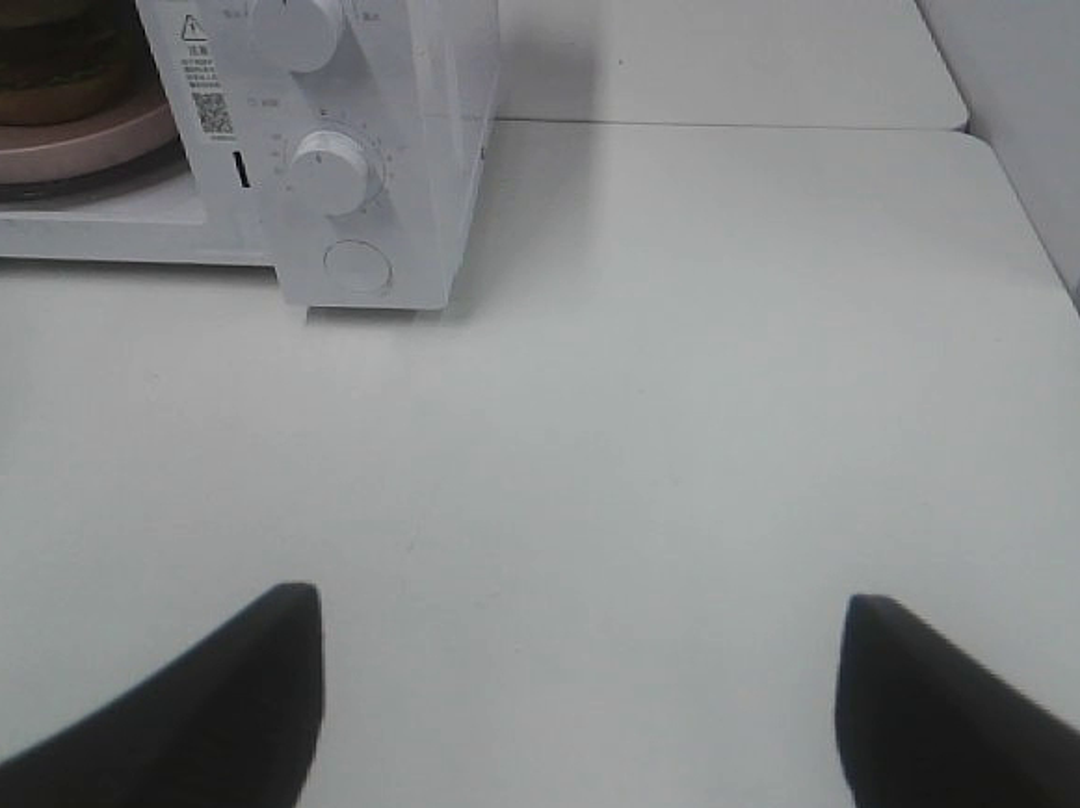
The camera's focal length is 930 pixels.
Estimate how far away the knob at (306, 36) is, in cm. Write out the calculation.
Actual size ~ 3.8 cm
Edge pixels: (251, 36), (341, 36)
Size in pixels = 341 - 251 = 90 px
Distance from the camera = focal length * actual size / size in pixels = 930 * 3.8 / 90 = 39.3 cm
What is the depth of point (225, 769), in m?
0.082
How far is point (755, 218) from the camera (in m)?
0.618
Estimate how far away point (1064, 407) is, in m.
0.499
